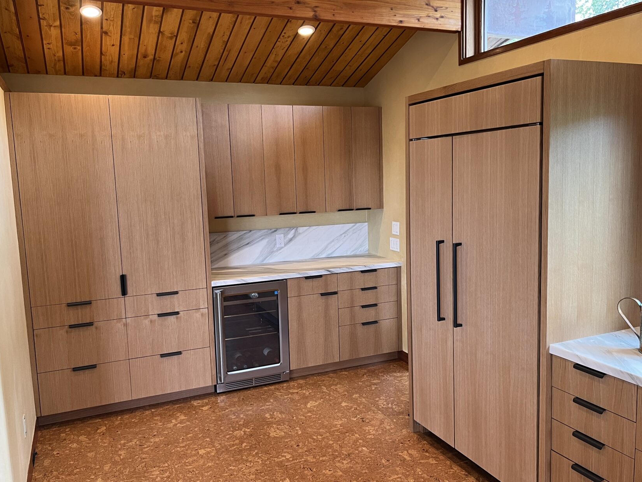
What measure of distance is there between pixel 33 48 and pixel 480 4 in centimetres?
299

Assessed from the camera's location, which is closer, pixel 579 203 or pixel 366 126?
pixel 579 203

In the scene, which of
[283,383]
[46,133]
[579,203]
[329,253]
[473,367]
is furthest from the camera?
[329,253]

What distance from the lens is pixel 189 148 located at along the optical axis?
3.73m

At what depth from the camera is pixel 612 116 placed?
88.7 inches

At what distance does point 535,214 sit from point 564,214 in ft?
0.38

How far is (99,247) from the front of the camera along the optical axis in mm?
3565

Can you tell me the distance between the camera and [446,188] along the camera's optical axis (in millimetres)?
2760

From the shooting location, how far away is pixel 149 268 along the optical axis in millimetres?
3702

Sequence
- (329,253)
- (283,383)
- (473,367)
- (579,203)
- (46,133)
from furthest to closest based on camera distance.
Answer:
(329,253)
(283,383)
(46,133)
(473,367)
(579,203)

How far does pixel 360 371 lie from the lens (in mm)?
4370

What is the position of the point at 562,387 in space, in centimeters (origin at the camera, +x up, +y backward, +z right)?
(-63, -222, 104)

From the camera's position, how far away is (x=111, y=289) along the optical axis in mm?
3628

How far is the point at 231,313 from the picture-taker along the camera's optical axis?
3958mm

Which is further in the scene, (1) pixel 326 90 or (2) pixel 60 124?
(1) pixel 326 90

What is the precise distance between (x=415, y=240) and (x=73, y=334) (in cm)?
238

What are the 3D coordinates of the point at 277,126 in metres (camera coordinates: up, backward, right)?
(0.94, -4.30, -0.36)

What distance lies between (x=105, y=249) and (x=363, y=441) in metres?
2.13

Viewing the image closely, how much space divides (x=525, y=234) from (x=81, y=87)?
341 centimetres

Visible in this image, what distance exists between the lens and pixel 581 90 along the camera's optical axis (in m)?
2.16

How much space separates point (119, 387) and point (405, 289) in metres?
2.33

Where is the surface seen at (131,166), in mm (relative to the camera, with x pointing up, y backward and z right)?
(511, -3608, -1300)

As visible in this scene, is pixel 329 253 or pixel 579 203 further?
pixel 329 253
